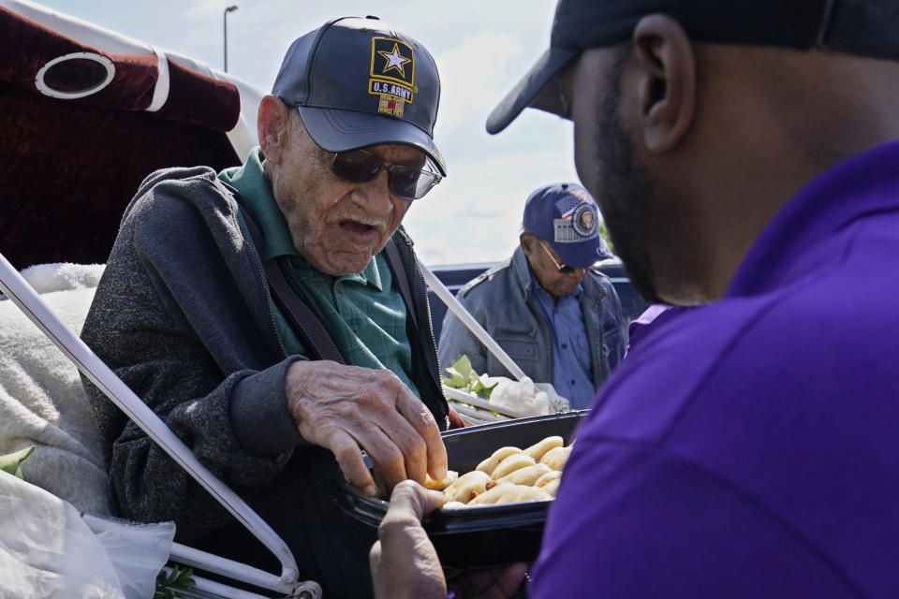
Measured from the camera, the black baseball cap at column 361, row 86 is 168 centimeters away.
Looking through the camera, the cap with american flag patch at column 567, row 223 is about 298 centimeters away.
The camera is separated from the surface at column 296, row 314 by 161 centimeters.
